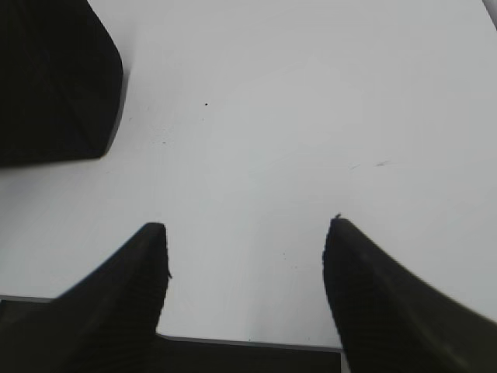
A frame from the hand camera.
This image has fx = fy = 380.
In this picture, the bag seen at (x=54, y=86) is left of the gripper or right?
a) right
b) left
b)
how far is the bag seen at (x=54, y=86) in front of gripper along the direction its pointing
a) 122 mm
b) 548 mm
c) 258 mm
c)
